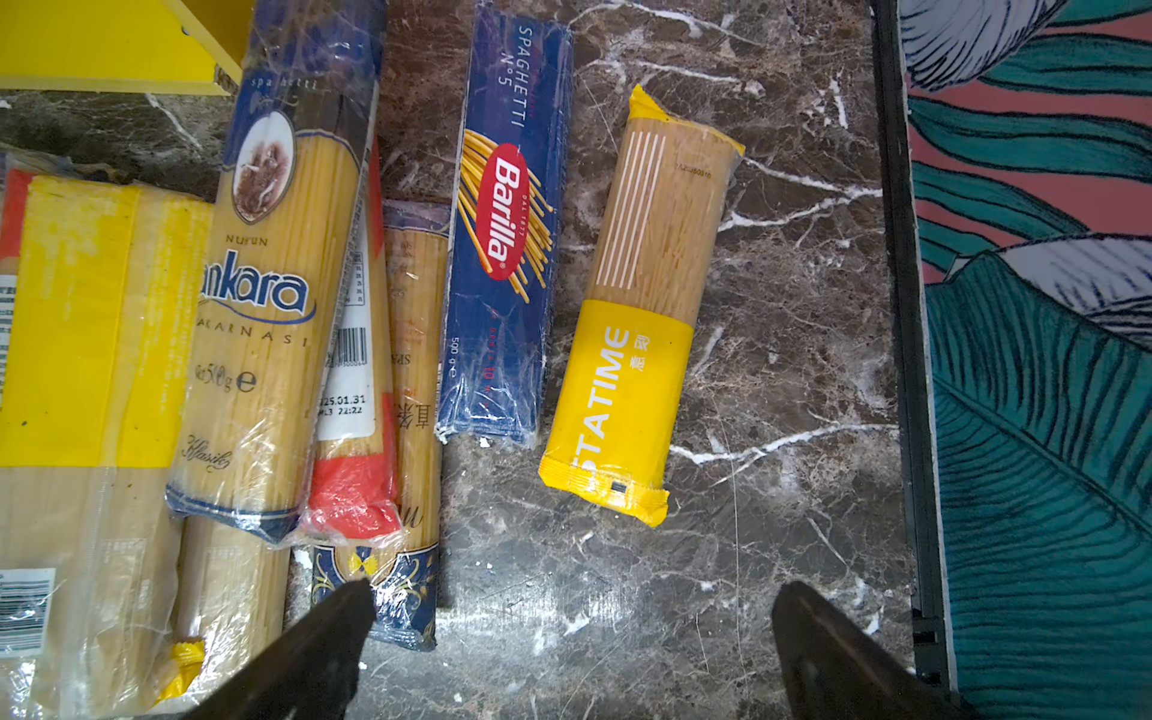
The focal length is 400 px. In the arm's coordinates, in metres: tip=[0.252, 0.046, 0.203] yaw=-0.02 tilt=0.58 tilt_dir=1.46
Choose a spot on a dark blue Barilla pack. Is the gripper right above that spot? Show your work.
Dark blue Barilla pack: pixel (513, 138)
Spot straight below the gripper: (552, 486)
Error right in the image ≈ -0.026 m
Error up in the image ≈ 0.209 m
Image right, in the arm's axes = (cos(yaw), sin(yaw)) = (cos(-0.02), sin(-0.02)) = (1.000, -0.020)
Image up, in the arm's axes = (-sin(yaw), cos(yaw)) = (0.020, 1.000)
Move = error right × image right + error up × image up = -0.026 × (1.000, -0.020) + 0.209 × (0.020, 1.000) = (-0.022, 0.210) m
Goal = tip + move = (0.252, 0.046) + (-0.022, 0.210) = (0.230, 0.256) m
Length of the move = √((-0.022)² + 0.210²) = 0.211 m
Lined up (within 0.02 m)? 0.211 ≥ 0.02, so no
